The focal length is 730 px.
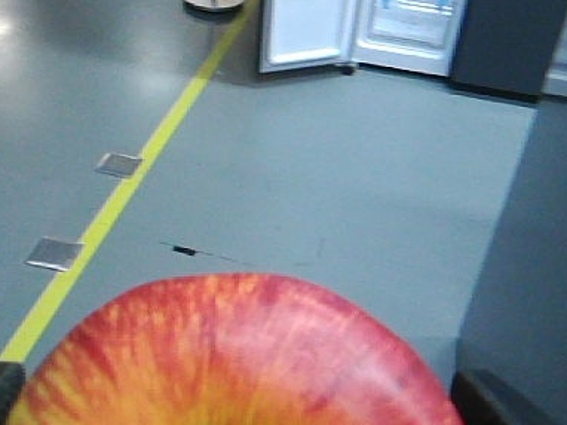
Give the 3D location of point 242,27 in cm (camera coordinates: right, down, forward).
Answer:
(-17.3, -77.4, 309.0)

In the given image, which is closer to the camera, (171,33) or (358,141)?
(358,141)

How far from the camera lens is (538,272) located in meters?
1.144

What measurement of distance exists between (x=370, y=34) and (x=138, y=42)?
0.906 m

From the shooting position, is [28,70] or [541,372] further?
[28,70]

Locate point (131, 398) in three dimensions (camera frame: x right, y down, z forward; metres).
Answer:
(-0.020, 0.024, 0.095)

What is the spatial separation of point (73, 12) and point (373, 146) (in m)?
1.495

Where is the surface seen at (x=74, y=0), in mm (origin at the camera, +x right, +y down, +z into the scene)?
(-909, -922, 3188)

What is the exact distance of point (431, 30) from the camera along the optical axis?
2782 millimetres

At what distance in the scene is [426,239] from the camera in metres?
2.051

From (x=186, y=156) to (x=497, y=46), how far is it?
46.70 inches

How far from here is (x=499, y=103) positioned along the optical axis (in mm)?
2724

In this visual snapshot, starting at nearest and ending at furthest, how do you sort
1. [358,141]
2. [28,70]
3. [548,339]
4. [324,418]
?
[324,418], [548,339], [358,141], [28,70]

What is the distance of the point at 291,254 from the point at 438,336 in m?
0.434

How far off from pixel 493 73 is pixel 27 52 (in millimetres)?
1734

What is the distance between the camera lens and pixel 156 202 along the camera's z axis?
2089 mm

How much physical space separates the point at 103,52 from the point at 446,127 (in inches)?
51.87

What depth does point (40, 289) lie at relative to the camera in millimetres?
1769

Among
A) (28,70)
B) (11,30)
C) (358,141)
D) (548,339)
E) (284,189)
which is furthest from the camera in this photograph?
(11,30)

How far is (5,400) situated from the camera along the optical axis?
0.330ft

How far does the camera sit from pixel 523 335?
3.774 feet

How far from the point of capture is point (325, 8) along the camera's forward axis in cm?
262.1

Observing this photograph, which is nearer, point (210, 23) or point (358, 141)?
point (358, 141)
